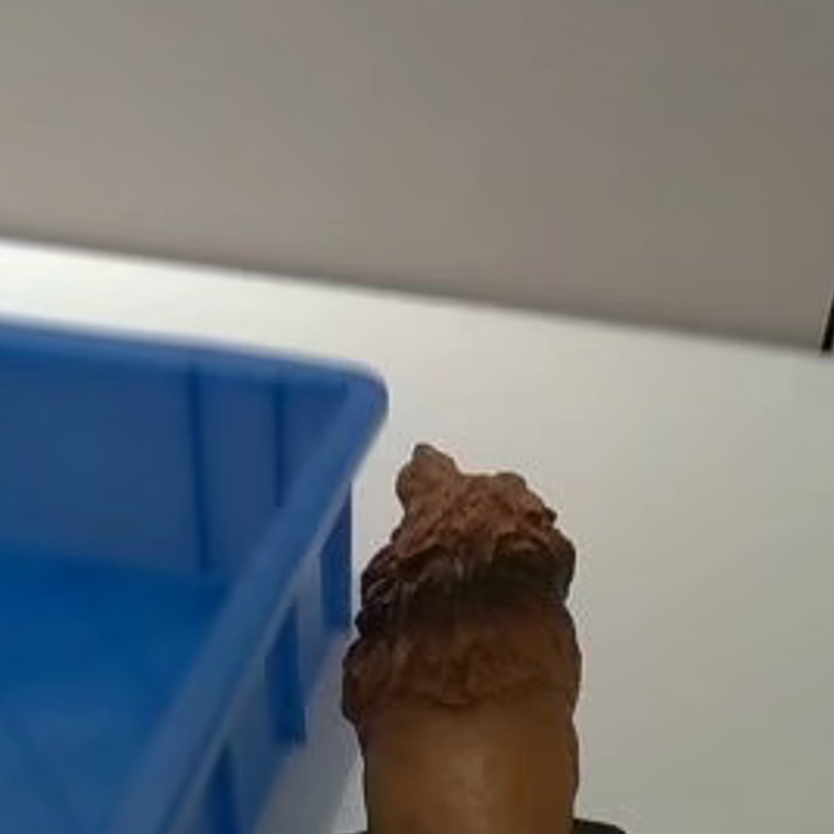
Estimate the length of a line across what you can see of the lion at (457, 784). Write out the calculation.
True size ≈ 2.9 cm
Endpoints: (362, 784), (577, 784)
Size in the image = 577 − 362 = 215 px
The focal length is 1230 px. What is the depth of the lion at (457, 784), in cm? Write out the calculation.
Depth = focal length × true size ÷ size in the image = 1230 × 2.9 ÷ 215 = 16.6 cm
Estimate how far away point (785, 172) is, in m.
0.488
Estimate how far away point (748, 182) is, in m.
0.493
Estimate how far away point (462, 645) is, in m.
0.168
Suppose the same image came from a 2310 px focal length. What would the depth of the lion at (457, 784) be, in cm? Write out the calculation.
Depth = focal length × true size ÷ size in the image = 2310 × 2.9 ÷ 215 = 31.2 cm
